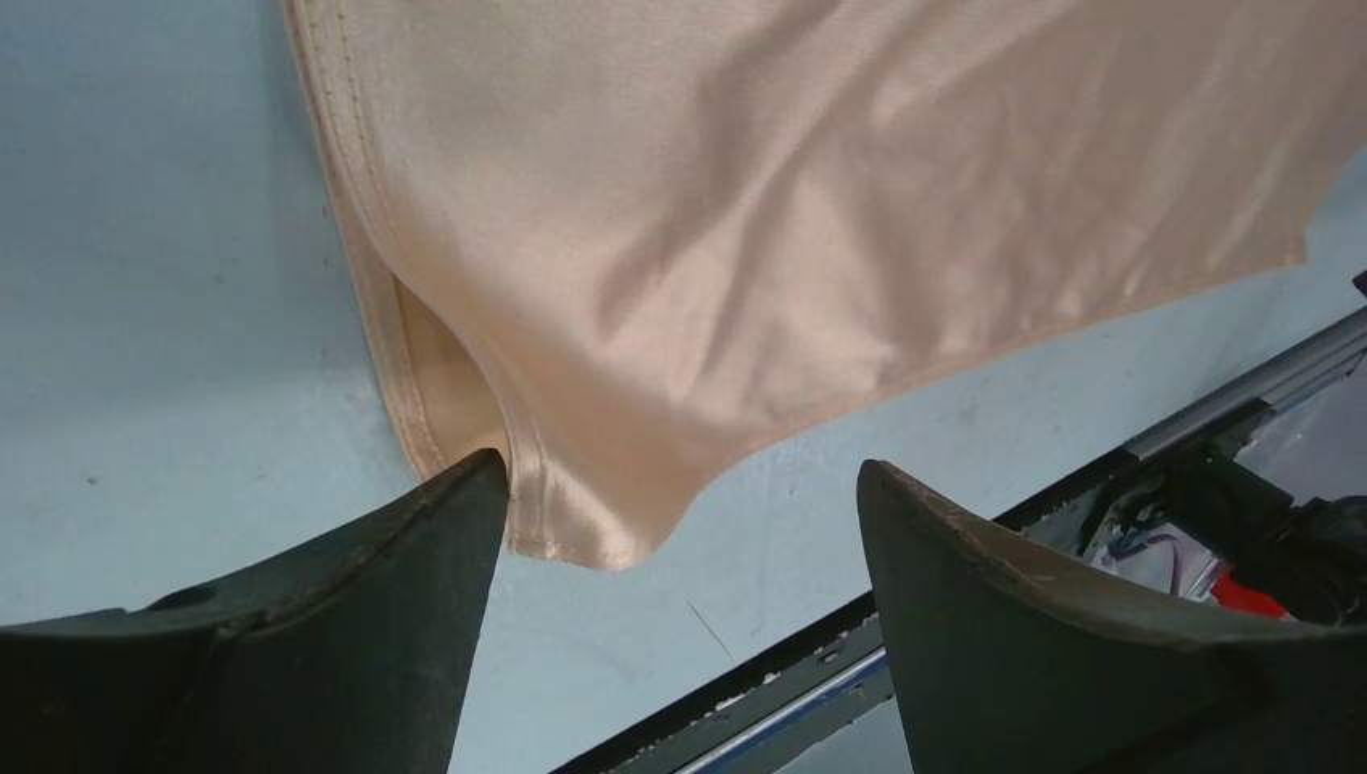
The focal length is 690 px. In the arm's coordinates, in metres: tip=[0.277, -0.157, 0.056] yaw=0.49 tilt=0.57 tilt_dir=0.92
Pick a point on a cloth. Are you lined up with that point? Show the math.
Cloth: pixel (714, 213)
Spot straight below the gripper: (586, 361)
Offset right in the picture ~ 0.039 m
Offset up in the picture ~ 0.033 m
Picture right, in the arm's axes = (cos(yaw), sin(yaw)) = (cos(0.49), sin(0.49)) = (0.882, 0.471)
Picture up, in the arm's axes = (-sin(yaw), cos(yaw)) = (-0.471, 0.882)
Move = offset right * picture right + offset up * picture up = 0.039 * (0.882, 0.471) + 0.033 * (-0.471, 0.882) = (0.019, 0.047) m
Goal = tip + move = (0.277, -0.157) + (0.019, 0.047) = (0.296, -0.110) m
Distance to move = sqrt(0.019**2 + 0.047**2) = 0.051 m
Lined up (within 0.02 m)? 0.051 >= 0.02, so no
